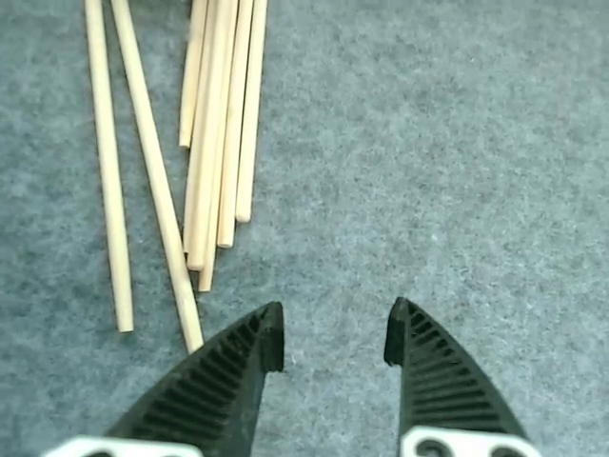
> Distance of pixel 225,273 from the lens? Report lengths in cm.
14.8 centimeters
> How far is pixel 42,203 from where the picture was taken? Report lengths in cm.
14.1 centimeters
> What distance is pixel 435,291 from the camera at? Report lengths in cm.
16.6 centimeters
> 7 centimeters: is pixel 158,307 farther than that from the camera? Reply YES or NO.
YES
> Which is nearest the camera out of pixel 225,93 and pixel 113,407?
pixel 113,407
> If I'm looking through this camera, how far away is pixel 334,282? Report lengths in cm.
15.7 centimeters
> Length of the straight line joining pixel 113,407 and pixel 334,282? Report lengths in cm.
8.1 centimeters
